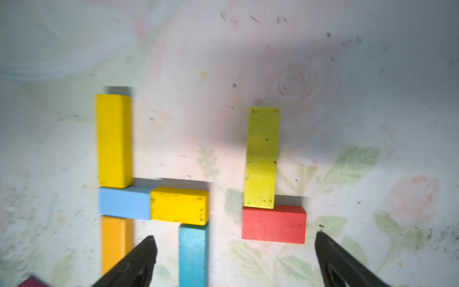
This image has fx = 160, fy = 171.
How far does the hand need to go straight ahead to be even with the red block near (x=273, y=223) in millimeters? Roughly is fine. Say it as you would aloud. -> forty-five millimetres
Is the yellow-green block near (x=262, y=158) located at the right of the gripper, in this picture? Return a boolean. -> true
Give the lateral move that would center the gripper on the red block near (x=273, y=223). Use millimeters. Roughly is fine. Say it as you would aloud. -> forty-one millimetres to the right
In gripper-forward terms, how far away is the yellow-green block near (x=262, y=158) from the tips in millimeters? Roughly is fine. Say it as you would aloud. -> sixty-seven millimetres
